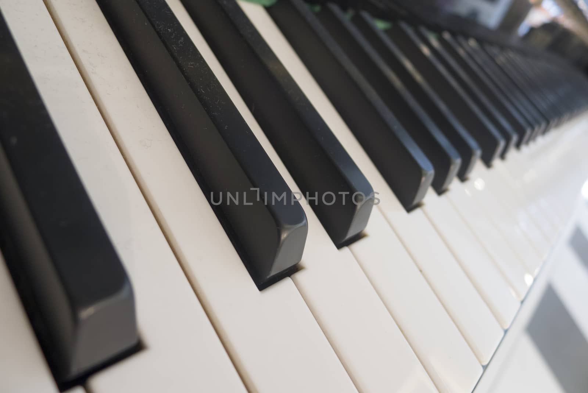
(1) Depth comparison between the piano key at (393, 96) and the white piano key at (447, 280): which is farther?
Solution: the piano key
